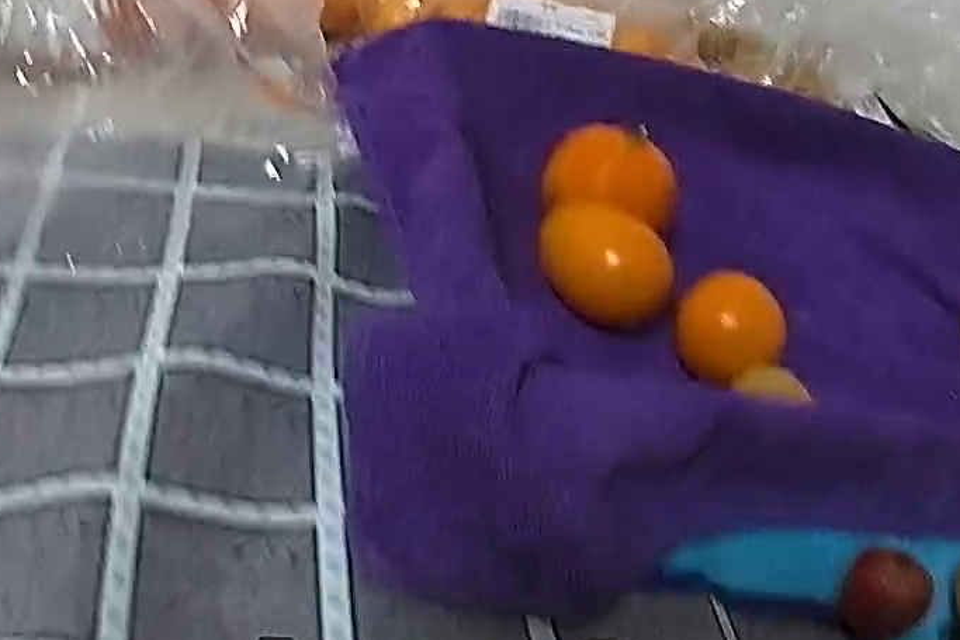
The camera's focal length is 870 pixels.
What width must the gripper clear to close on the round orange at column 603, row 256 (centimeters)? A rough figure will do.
4 cm

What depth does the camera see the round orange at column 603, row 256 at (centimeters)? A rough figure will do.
23 cm

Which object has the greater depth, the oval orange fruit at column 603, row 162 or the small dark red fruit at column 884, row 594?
The oval orange fruit

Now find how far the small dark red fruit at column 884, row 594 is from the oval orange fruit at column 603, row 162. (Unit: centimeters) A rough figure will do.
15 cm

